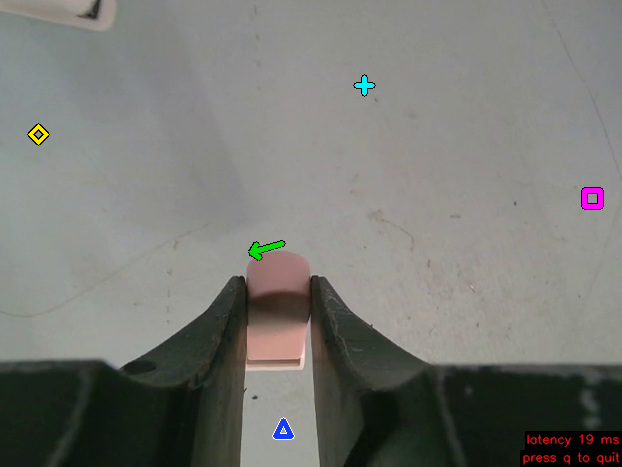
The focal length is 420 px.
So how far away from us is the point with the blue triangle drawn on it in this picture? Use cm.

31.1

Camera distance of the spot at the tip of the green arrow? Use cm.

28.3

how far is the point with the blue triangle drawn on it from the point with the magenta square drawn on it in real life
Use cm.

28.0

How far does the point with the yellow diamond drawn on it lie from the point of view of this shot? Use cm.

25.0

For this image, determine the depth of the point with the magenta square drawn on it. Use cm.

31.0

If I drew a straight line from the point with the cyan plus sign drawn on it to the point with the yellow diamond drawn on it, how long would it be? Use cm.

20.9

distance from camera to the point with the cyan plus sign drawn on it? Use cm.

27.3

